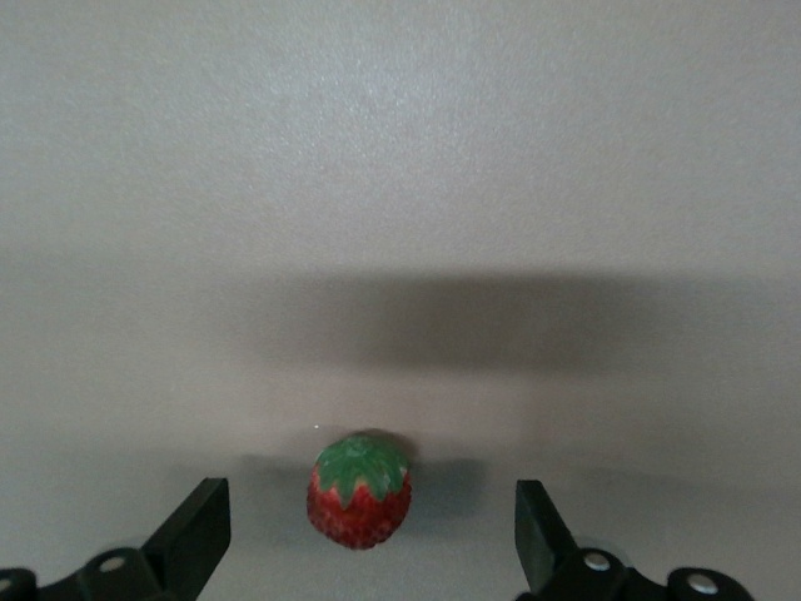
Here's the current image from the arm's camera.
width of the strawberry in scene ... 31 millimetres.
